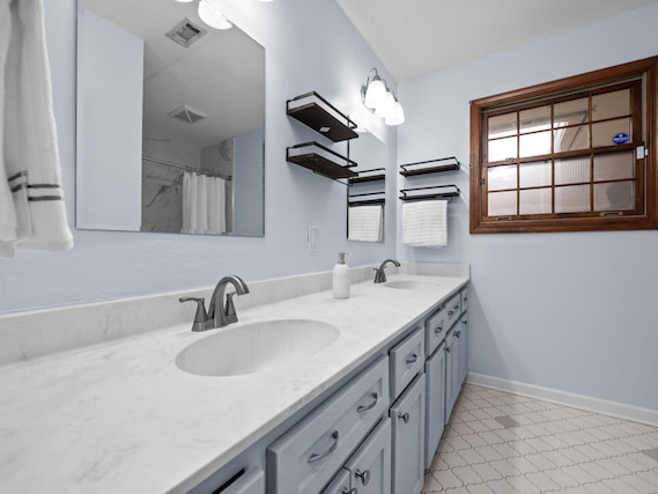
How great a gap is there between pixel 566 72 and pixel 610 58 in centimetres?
21

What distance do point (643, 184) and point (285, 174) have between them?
2.15 m

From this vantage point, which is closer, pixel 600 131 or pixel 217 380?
pixel 217 380

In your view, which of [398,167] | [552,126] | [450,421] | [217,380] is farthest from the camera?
[398,167]

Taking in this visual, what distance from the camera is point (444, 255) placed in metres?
2.43

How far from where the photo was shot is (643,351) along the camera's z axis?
1.85 m

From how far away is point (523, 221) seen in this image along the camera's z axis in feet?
7.08

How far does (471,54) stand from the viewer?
7.52ft

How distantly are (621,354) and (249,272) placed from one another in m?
2.30

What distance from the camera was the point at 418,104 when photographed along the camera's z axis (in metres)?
2.56

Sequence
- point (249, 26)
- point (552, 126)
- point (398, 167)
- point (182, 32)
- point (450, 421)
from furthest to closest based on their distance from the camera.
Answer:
point (398, 167)
point (552, 126)
point (450, 421)
point (249, 26)
point (182, 32)

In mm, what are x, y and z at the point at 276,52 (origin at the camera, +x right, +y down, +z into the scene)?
(-234, -864, 1323)

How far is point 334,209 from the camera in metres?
1.77

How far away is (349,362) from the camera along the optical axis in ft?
2.03

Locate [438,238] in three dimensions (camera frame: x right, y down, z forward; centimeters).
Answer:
(82, -6, 228)

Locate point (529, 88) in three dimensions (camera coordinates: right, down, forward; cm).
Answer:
(141, -112, 216)

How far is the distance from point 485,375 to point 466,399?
1.04 ft

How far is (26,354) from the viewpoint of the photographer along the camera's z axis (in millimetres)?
609

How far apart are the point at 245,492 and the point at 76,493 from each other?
0.63 ft

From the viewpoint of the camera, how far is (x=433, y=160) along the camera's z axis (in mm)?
2430

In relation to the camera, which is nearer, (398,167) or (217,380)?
(217,380)

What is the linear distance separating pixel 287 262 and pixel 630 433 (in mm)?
2158

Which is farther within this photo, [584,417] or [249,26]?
[584,417]
